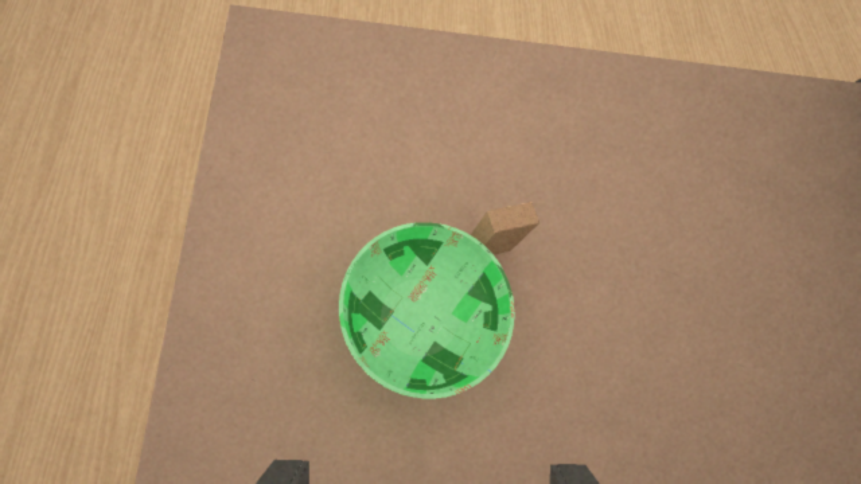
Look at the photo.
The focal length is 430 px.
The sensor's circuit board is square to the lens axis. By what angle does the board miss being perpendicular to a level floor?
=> Approx. 68 deg
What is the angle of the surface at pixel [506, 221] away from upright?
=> Approx. 89 deg
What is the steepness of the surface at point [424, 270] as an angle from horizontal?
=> Approx. 34 deg
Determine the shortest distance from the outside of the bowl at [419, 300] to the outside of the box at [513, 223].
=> Approx. 5mm
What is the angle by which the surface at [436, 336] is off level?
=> Approx. 0 deg
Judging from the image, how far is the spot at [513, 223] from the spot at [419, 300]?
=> Approx. 111mm
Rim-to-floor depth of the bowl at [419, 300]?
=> Approx. 52mm
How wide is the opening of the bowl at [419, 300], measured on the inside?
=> Approx. 134mm
